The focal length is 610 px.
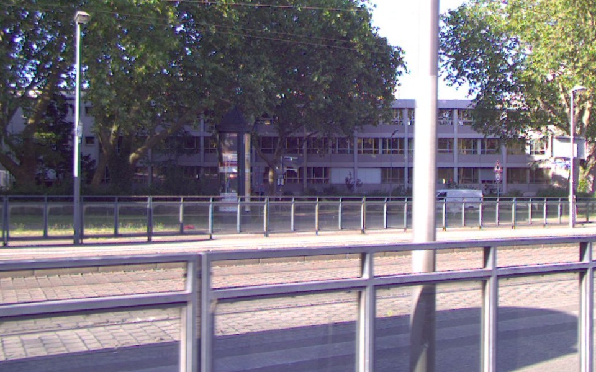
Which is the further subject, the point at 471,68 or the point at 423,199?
the point at 471,68

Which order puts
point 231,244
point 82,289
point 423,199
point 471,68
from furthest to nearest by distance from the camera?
point 471,68, point 231,244, point 82,289, point 423,199

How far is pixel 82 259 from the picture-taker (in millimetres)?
10350

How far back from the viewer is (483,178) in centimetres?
6687

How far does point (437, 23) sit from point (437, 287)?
6.29 meters

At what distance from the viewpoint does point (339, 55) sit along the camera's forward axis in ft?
97.0

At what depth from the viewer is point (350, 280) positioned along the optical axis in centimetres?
944

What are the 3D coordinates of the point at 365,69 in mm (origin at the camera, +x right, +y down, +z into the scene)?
(3348, -5489, 29907)

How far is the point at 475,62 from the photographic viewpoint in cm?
4498

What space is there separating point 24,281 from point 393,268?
6.00 meters

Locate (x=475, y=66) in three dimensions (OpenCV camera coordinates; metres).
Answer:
(14.39, -9.28, 48.98)

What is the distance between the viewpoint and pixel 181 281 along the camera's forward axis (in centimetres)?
938

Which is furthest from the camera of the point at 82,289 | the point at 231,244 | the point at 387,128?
the point at 387,128

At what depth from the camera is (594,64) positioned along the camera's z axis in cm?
3812

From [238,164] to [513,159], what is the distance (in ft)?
155

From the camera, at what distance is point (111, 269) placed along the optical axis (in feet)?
34.2

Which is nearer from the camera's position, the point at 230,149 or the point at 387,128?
the point at 230,149

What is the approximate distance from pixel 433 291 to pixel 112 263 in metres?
5.51

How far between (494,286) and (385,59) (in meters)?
23.7

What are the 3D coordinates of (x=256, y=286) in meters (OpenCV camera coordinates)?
(-0.60, 1.43, 9.01)

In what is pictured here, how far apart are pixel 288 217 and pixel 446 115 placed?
54821mm

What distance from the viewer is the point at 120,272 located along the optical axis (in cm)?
1005
